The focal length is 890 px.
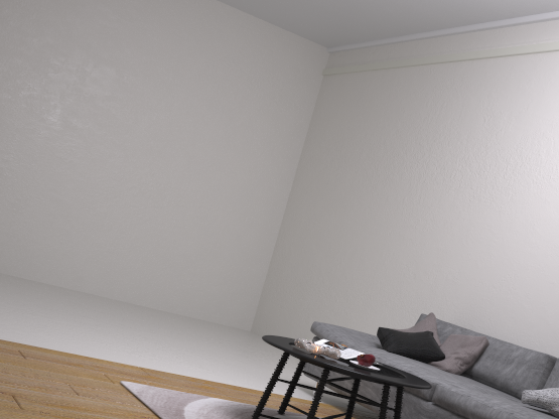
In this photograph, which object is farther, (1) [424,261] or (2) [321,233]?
(2) [321,233]

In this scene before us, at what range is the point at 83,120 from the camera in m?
8.80

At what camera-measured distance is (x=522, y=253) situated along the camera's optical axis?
6.38 m

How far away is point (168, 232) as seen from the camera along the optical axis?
9271 millimetres

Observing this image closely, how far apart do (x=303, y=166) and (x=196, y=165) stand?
1.18 m

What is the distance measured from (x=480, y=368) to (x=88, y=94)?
4874 mm

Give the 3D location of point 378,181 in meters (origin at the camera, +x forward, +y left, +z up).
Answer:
(8.34, -0.92, 0.26)

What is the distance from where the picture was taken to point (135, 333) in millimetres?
6903

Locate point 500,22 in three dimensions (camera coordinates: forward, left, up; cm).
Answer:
(731, -179, 151)

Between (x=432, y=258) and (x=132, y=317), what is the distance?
8.86 ft

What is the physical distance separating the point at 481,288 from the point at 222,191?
3.64 metres

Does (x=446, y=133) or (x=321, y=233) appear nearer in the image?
(x=446, y=133)

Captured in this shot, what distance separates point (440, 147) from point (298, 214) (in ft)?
7.59

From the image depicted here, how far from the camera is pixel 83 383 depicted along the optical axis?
4.42 meters

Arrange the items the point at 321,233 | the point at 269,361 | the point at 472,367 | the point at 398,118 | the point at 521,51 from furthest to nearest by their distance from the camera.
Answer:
the point at 321,233 > the point at 398,118 > the point at 269,361 > the point at 521,51 > the point at 472,367

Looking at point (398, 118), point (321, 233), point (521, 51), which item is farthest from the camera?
point (321, 233)

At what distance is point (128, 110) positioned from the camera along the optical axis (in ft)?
29.5

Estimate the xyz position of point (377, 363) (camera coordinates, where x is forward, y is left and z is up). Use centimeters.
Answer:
(499, -55, -87)

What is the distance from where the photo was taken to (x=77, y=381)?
4.43m

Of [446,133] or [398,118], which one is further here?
[398,118]

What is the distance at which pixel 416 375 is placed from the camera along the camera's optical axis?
17.1ft

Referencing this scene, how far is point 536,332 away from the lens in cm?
603

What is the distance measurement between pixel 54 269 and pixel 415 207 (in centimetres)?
359
